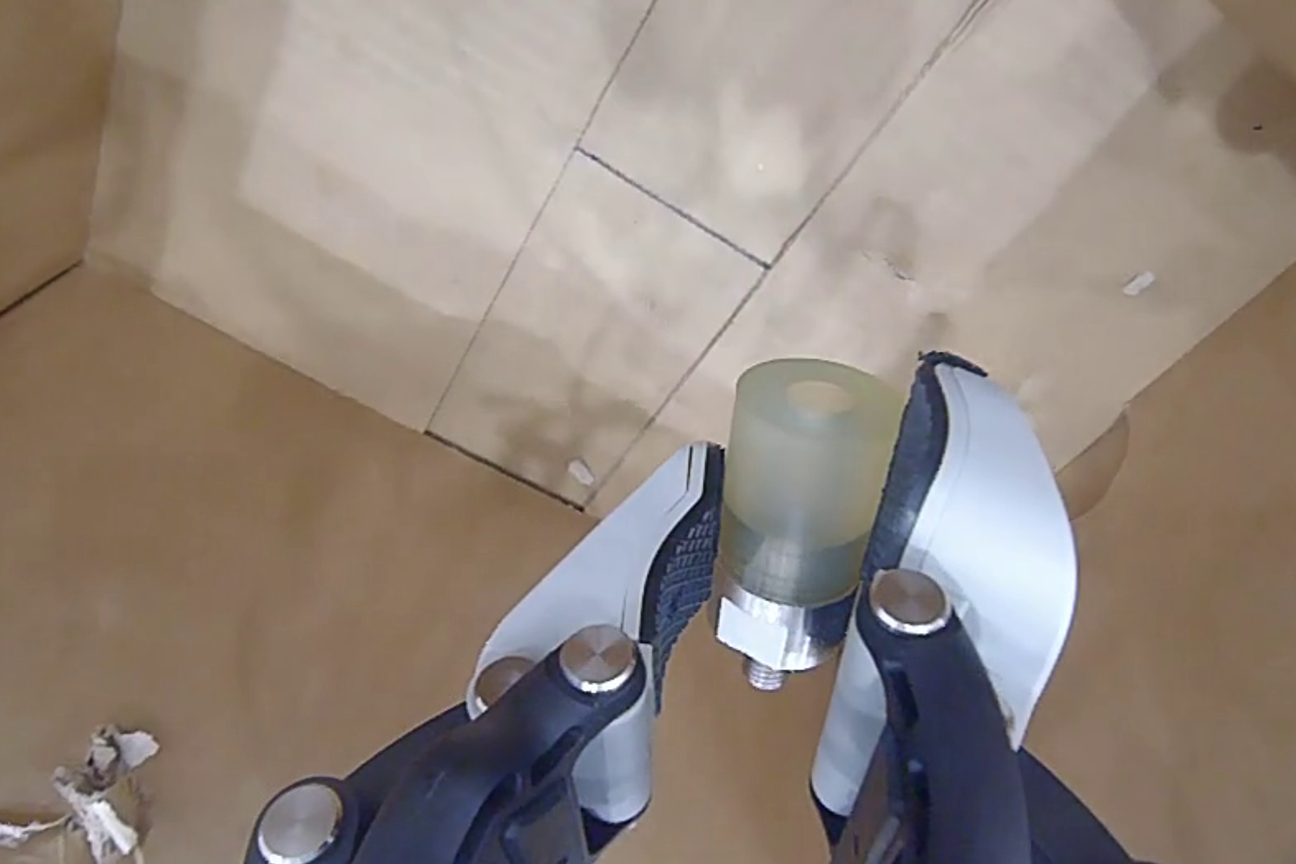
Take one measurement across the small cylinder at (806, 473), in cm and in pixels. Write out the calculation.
True size ≈ 4.6 cm
Opposite edges: (774, 677), (825, 361)
Apparent size = √((825 - 774)² + (677 - 361)²) = 320 px
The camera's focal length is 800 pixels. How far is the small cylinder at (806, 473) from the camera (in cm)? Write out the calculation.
Distance = focal length · true size / apparent size = 800 · 4.6 / 320 = 11.5 cm
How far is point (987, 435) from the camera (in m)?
0.081
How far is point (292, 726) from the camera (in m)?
0.177
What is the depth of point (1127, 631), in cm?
19.6
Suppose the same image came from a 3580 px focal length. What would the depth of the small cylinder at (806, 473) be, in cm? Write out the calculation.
Distance = focal length · true size / apparent size = 3580 · 4.6 / 320 = 51.5 cm
